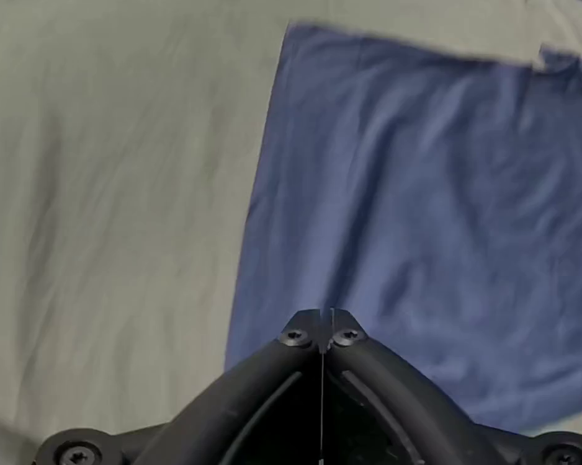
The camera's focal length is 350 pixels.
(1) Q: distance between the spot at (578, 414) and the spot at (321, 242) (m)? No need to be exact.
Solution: approx 0.26 m
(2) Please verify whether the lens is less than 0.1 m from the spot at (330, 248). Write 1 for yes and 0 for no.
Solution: 0
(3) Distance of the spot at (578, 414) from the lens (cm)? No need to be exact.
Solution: It's roughly 20 cm from the lens.
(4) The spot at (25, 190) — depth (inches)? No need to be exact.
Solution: Close to 11 in.
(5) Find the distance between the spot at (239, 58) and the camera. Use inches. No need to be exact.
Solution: 15 in, roughly.
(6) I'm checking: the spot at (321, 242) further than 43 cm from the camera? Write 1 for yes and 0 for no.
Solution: 0
